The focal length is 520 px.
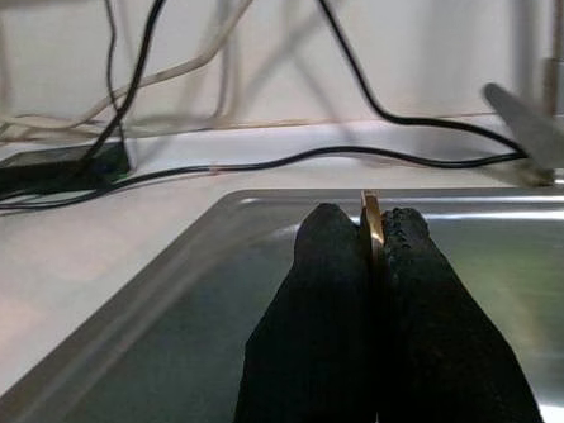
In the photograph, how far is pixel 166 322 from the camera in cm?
31.4

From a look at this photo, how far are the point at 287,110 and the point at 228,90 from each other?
61 mm

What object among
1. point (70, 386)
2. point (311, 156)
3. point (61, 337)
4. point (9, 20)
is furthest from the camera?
point (9, 20)

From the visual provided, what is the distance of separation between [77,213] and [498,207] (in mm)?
365

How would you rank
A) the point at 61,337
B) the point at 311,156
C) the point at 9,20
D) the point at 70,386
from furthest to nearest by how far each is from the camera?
the point at 9,20 → the point at 311,156 → the point at 61,337 → the point at 70,386

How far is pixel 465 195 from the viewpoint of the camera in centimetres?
35.8

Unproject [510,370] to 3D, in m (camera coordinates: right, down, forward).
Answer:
(0.028, 0.019, 0.059)

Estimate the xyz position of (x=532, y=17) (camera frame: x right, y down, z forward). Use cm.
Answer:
(19.5, -15.2, 36.7)

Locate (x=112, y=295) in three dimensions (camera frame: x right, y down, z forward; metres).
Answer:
(-0.106, 0.053, 0.327)

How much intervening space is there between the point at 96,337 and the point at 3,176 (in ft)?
1.089

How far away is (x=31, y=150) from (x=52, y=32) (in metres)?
0.139

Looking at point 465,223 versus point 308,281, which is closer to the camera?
point 308,281

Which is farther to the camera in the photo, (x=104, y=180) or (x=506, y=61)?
(x=104, y=180)

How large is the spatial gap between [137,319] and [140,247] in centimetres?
9.4

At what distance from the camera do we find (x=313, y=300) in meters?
0.068

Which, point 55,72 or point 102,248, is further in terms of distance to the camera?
point 55,72

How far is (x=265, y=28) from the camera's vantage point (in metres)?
0.451

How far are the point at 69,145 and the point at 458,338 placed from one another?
574 millimetres

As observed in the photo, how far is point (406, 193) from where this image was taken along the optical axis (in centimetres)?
37.8

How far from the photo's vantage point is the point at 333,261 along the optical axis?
7.5 cm

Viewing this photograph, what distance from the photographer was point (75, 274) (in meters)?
0.367

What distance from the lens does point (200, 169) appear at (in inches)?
19.69

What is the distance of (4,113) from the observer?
1.979 ft
